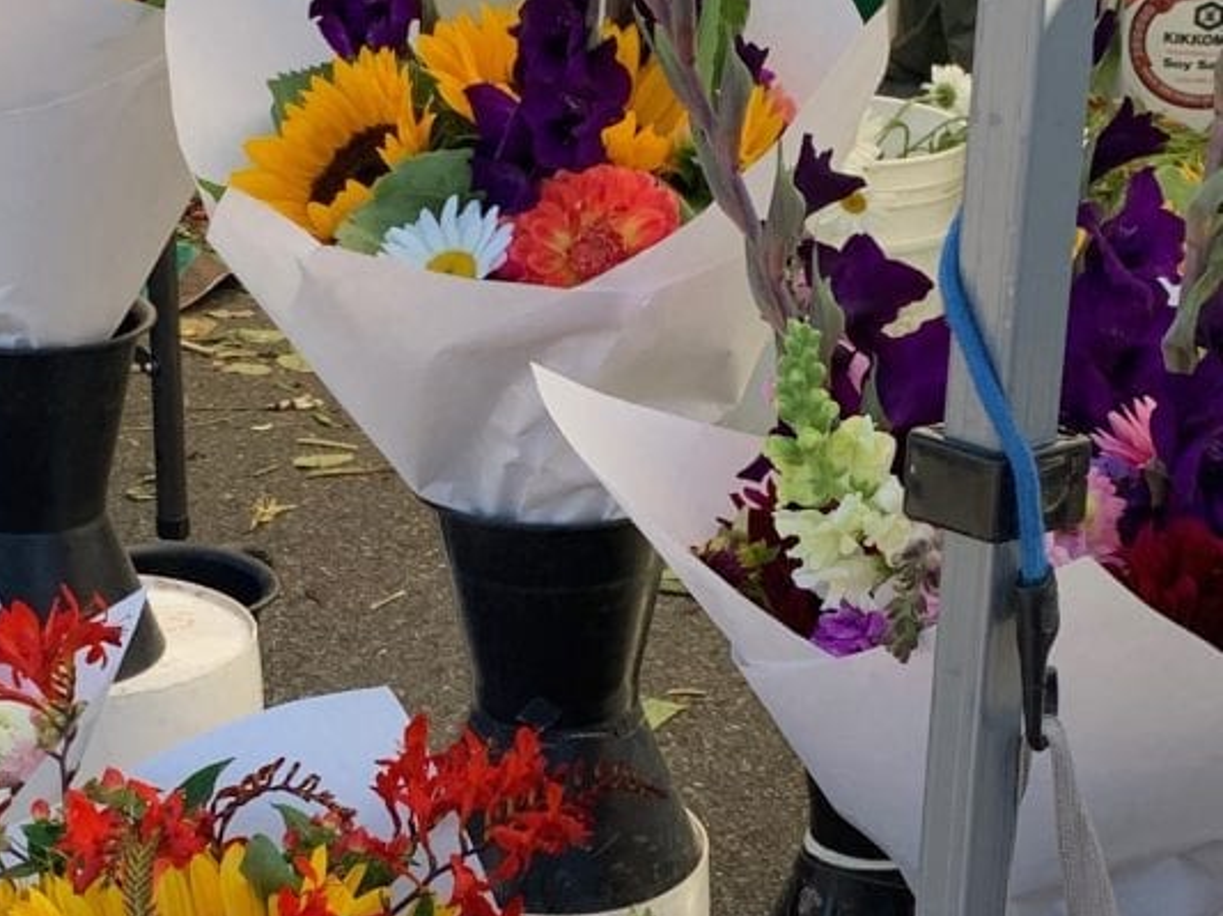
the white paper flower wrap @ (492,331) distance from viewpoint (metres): 2.128
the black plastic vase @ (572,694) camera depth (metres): 2.329
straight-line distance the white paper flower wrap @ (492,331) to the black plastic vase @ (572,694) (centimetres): 27.4
